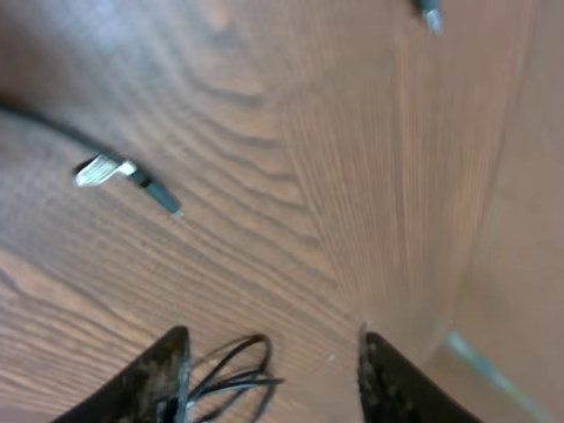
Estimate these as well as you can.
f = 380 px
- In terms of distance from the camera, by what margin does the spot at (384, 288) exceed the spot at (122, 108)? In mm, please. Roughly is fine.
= 319
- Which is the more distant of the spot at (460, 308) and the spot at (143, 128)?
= spot at (460, 308)
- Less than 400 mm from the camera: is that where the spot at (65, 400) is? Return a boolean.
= true
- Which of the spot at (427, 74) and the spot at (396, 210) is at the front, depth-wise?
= spot at (427, 74)
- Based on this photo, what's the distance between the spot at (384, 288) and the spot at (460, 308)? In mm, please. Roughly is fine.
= 520
